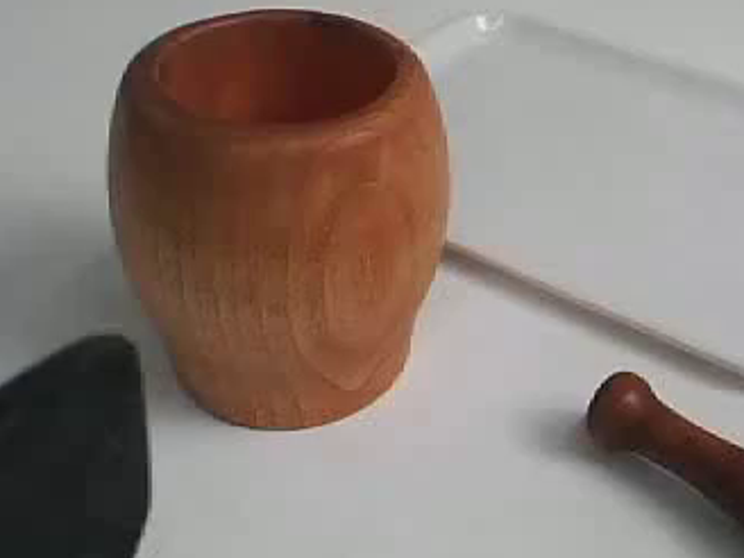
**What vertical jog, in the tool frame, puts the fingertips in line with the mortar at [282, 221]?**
0.044 m down.

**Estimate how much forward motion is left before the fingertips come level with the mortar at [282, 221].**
0.174 m.

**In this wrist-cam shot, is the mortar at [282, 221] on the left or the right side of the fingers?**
Left.

